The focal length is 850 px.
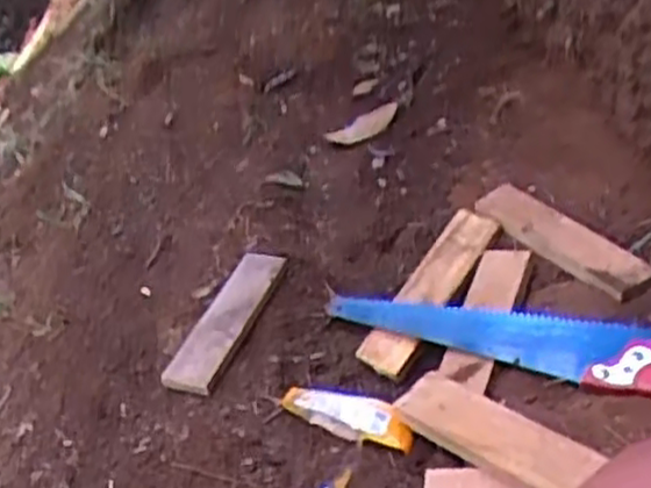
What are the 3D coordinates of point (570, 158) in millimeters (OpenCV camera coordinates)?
(314, -110, 1086)

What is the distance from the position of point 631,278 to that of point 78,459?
664mm

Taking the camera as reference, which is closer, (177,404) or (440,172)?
(177,404)

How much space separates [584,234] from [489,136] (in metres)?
0.26

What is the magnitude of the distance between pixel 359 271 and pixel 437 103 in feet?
1.06

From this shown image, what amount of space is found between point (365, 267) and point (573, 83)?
1.194 ft

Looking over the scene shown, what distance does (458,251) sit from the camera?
1.04 meters

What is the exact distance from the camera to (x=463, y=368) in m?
0.93

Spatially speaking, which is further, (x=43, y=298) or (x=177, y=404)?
(x=43, y=298)

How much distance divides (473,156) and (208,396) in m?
0.49

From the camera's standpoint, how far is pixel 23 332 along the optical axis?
130.7cm

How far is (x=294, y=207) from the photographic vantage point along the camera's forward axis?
1.27 m

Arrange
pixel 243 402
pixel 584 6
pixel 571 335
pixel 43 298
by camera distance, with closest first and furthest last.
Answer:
1. pixel 571 335
2. pixel 243 402
3. pixel 584 6
4. pixel 43 298

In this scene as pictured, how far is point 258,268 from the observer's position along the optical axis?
45.00 inches

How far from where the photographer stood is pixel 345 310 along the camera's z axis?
3.440ft

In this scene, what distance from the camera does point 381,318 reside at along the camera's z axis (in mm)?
1014

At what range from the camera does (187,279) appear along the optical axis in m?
1.21

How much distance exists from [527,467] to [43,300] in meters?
0.84

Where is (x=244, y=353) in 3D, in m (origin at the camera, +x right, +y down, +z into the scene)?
(-0.099, 0.134, 1.038)

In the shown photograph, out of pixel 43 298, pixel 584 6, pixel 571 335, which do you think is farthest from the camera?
pixel 43 298

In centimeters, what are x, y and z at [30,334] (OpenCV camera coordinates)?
(-44.6, 13.6, 128.7)

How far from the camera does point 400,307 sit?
1.01m

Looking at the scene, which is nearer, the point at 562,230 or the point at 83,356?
the point at 562,230
